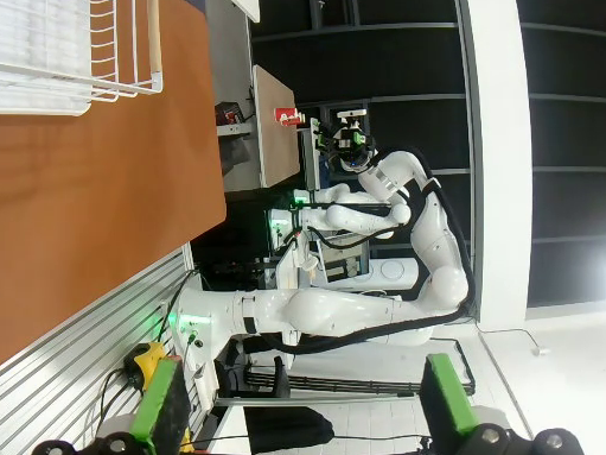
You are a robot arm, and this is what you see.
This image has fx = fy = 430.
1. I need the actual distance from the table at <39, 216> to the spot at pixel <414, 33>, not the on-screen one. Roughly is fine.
That's roughly 15 ft.
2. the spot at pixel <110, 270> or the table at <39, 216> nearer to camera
The nearer one is the table at <39, 216>.
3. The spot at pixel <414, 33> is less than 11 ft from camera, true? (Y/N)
N
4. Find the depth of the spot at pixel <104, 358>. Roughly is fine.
I'd say 2 ft.
